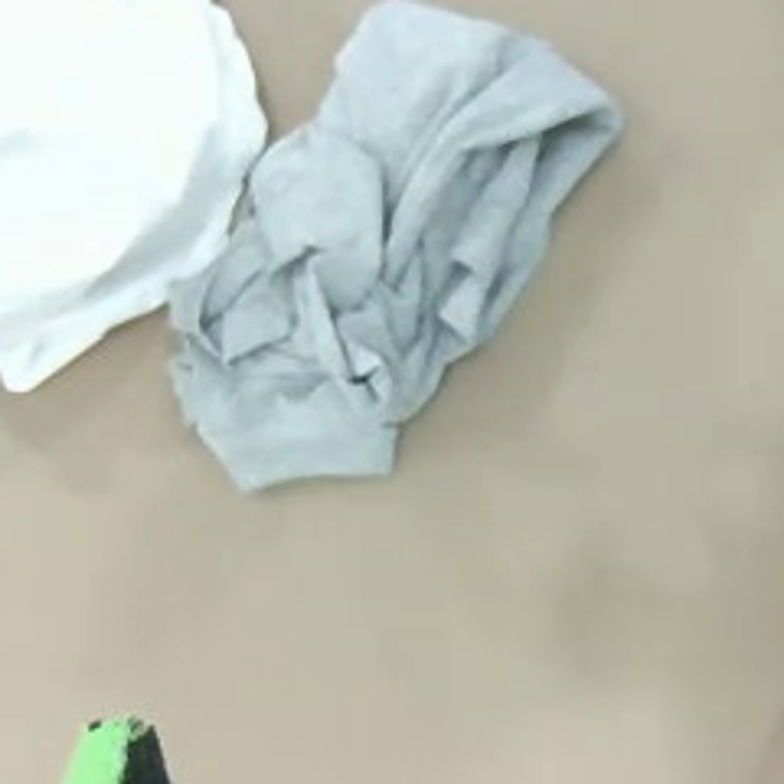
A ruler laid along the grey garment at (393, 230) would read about 26cm.
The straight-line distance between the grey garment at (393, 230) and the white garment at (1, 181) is 19cm.
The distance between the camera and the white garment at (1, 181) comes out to 52cm.
